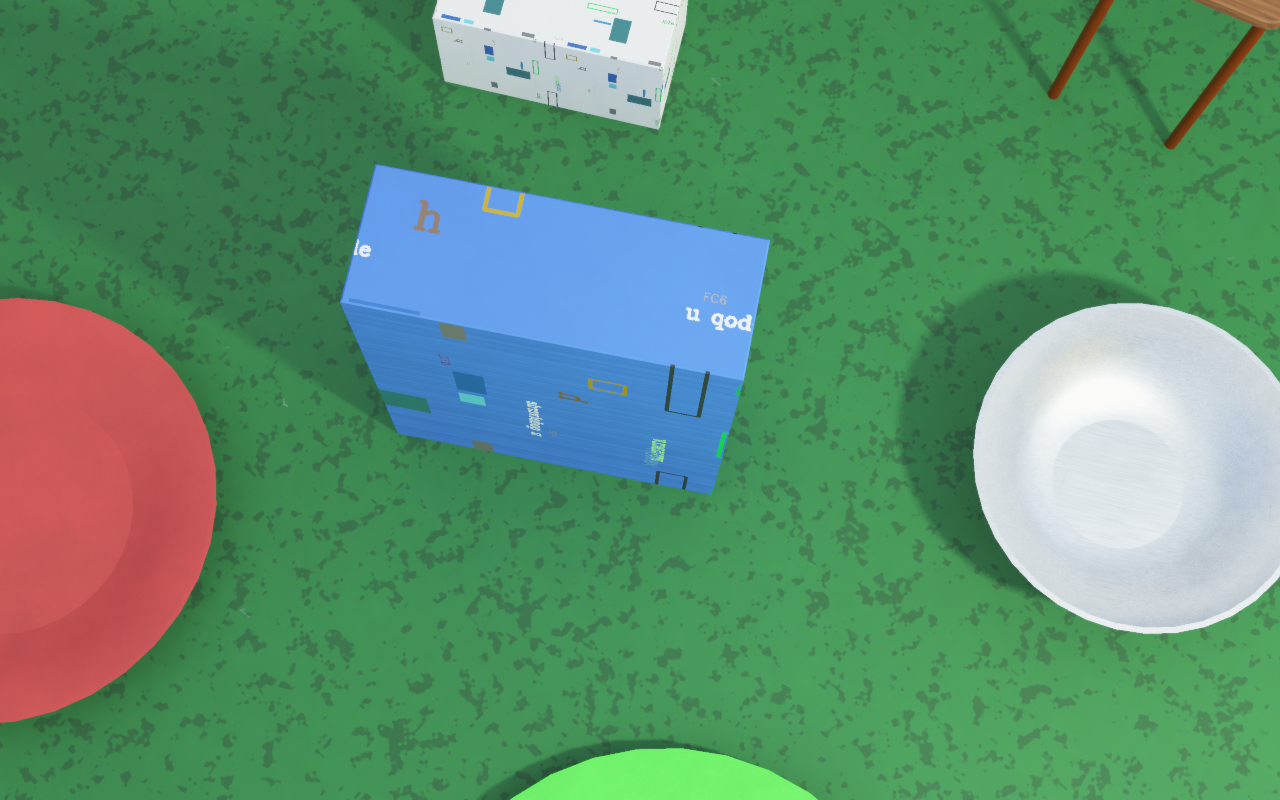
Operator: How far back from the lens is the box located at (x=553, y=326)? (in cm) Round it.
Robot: roughly 74 cm
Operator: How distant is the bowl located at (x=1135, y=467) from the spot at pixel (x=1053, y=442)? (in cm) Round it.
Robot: roughly 5 cm
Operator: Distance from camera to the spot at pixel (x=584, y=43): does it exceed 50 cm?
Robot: yes
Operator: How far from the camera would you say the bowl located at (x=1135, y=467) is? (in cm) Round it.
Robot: roughly 95 cm
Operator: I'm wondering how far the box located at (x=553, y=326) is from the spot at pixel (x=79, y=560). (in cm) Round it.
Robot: roughly 34 cm
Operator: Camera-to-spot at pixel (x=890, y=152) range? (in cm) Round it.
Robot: roughly 100 cm
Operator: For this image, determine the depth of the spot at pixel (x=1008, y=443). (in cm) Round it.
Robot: roughly 94 cm
